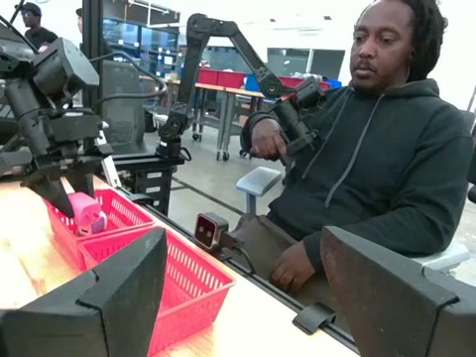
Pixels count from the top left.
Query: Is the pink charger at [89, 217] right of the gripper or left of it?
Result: Left.
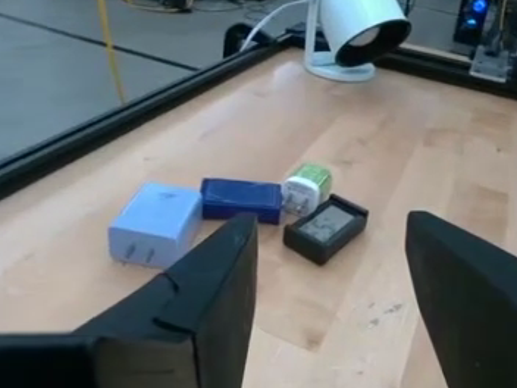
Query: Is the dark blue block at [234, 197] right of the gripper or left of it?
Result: Left.
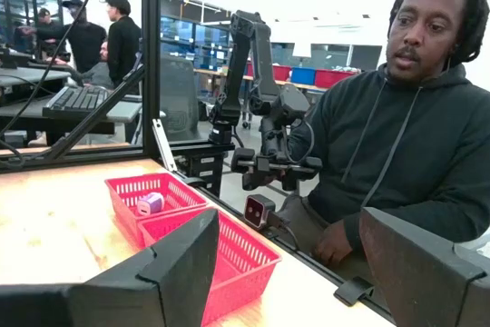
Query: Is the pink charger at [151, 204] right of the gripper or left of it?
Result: Left.
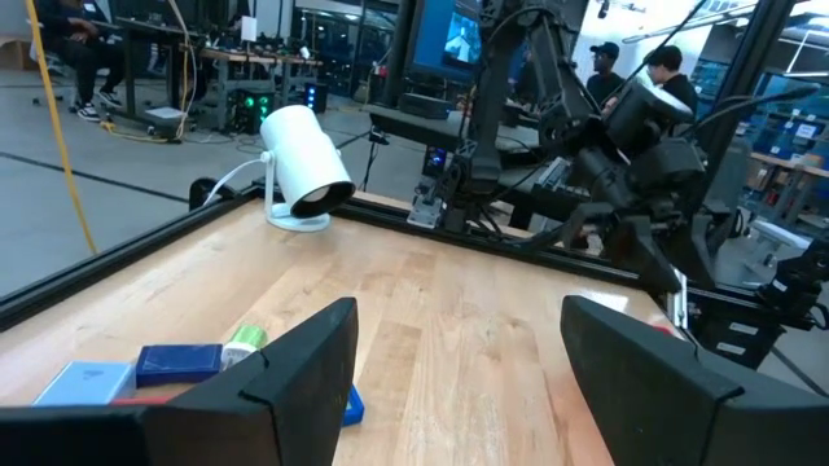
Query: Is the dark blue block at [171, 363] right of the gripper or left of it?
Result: Left.
